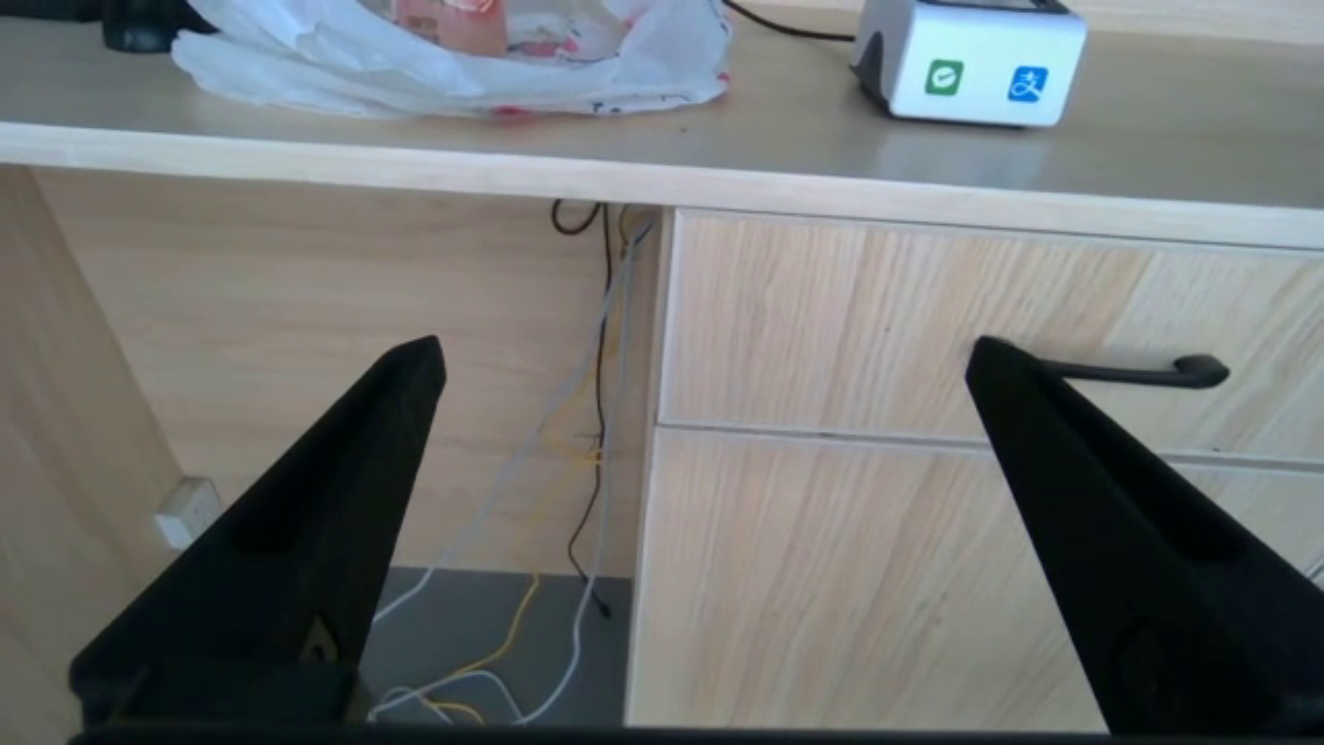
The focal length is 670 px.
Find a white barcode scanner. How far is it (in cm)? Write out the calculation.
Pixel: (963, 61)
Edges: (855, 63), (1078, 63)
Size in the image = 1078 - 855 = 223 px
Real size ≈ 12.4 cm
Distance from the camera = focal length · real size / size in the image = 670 · 12.4 / 223 = 37.3 cm
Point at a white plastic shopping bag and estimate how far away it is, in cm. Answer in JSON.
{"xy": [315, 54], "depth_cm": 29.6}
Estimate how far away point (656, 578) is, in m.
0.485
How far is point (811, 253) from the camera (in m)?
0.330
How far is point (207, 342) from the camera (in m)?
1.010
